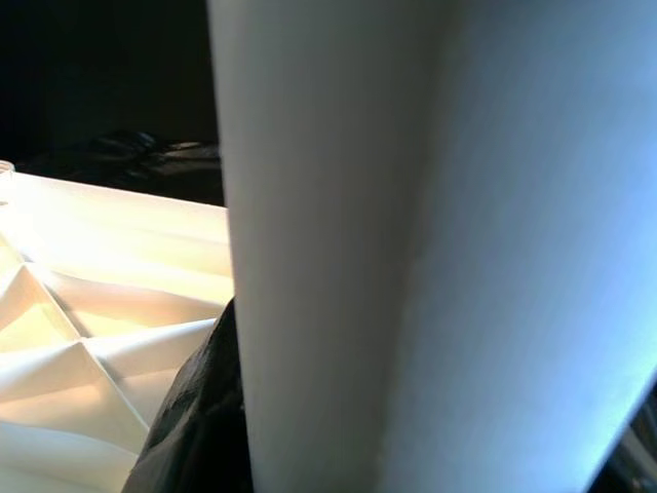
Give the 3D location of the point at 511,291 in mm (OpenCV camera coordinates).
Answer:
(22, 6, 51)

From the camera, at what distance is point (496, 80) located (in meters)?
0.043

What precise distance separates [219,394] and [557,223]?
2.13 inches

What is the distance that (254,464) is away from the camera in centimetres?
6.7

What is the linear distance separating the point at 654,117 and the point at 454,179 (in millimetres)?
22

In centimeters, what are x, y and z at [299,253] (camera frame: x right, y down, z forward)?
(-0.4, 0.2, 5.5)

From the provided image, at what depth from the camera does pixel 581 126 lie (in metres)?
0.044

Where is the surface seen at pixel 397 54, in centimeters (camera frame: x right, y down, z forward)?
(0.7, -2.0, 4.3)

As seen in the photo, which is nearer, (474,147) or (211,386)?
(474,147)

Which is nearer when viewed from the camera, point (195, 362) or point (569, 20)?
point (569, 20)

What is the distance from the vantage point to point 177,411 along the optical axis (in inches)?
2.48

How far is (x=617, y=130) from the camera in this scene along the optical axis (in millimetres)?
44

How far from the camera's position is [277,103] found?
0.050 meters

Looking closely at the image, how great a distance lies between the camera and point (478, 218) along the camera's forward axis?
0.047 metres

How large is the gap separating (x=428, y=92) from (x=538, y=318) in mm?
31

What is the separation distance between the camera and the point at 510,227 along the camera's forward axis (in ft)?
0.157

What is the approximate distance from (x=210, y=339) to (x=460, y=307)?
0.042 meters

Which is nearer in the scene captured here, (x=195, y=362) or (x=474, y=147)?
(x=474, y=147)

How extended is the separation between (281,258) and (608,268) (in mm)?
41

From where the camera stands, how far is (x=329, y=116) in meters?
0.048

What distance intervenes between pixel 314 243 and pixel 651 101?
0.040m
